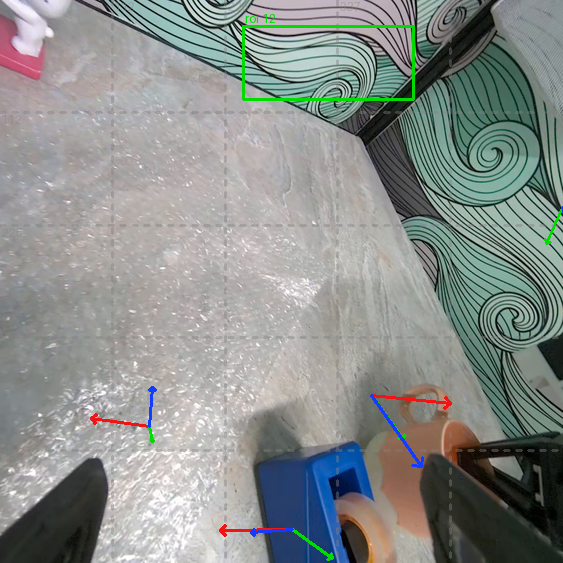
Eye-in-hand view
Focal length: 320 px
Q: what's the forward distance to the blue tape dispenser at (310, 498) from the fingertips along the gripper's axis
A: 6.7 centimetres.
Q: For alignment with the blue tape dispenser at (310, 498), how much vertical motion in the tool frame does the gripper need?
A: Down: 12.8 centimetres.
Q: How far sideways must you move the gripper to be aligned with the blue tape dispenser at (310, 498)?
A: Right: 3.2 centimetres.
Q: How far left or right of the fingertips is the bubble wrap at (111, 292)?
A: Left: 11.8 centimetres.
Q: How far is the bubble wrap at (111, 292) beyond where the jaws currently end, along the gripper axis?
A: 15.5 centimetres.
